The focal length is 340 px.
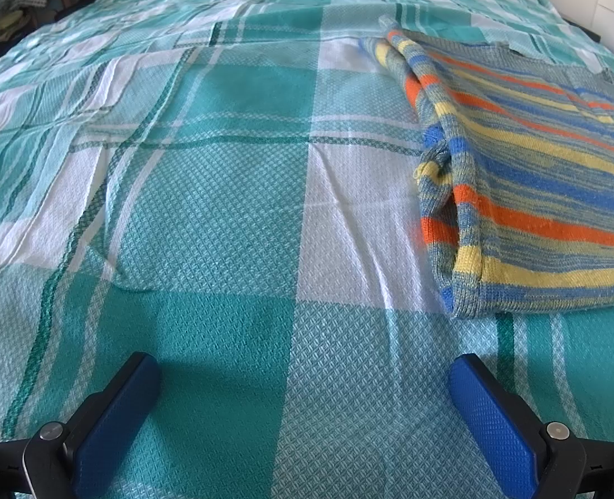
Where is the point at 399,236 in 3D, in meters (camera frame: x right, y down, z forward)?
(0.032, -0.005, 0.117)

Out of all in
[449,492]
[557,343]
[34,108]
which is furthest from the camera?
[34,108]

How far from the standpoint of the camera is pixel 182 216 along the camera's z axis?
0.122m

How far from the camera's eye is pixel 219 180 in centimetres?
13.3

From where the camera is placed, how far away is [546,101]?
0.191 meters

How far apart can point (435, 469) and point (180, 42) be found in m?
0.334

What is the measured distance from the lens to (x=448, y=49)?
0.756 ft

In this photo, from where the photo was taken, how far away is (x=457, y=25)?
281 mm

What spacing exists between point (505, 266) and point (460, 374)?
0.041 m

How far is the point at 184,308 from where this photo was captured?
0.100m

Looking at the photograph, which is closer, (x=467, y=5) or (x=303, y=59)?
(x=303, y=59)

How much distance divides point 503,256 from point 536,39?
36.5 cm

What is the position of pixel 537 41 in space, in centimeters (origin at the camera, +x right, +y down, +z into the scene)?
(26.6, -24.1, 27.4)

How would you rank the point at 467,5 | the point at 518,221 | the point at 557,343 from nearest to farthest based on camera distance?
1. the point at 557,343
2. the point at 518,221
3. the point at 467,5

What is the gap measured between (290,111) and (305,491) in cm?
16.2

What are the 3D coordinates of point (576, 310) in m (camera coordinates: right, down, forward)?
(0.096, 0.021, 0.093)

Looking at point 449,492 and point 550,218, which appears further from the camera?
point 550,218

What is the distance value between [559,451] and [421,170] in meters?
0.110

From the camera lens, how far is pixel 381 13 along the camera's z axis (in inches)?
10.84

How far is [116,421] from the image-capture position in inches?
2.61

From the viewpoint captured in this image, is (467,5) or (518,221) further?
(467,5)

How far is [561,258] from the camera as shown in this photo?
0.343 ft

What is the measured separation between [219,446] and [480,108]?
0.195 metres
